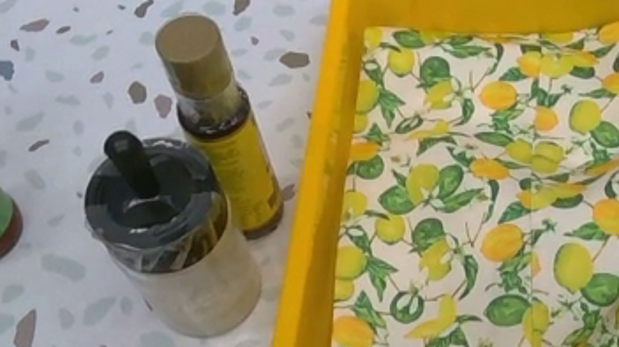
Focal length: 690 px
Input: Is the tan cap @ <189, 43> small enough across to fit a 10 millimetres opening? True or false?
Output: false
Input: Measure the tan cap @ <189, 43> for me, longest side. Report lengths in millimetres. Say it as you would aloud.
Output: thirty-seven millimetres
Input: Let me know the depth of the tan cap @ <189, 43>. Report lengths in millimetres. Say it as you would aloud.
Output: two hundred ninety-nine millimetres
